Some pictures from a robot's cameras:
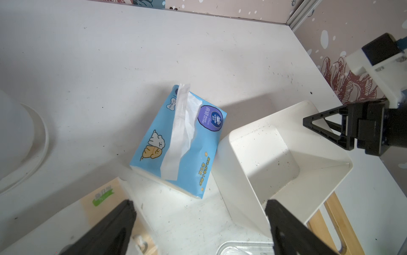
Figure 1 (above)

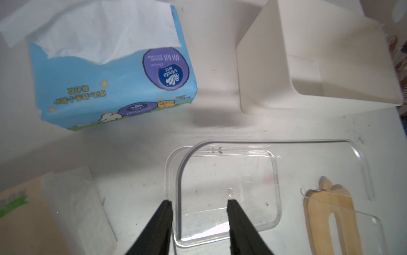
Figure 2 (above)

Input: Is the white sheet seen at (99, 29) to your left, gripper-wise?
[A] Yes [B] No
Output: A
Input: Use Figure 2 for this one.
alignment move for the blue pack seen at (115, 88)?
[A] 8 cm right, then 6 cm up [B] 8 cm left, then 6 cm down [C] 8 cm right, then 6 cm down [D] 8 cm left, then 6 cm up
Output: D
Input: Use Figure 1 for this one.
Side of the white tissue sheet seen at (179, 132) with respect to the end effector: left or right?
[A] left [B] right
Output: A
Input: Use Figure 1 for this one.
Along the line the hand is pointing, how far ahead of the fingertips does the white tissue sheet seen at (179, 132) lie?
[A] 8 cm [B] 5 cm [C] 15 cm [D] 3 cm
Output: A
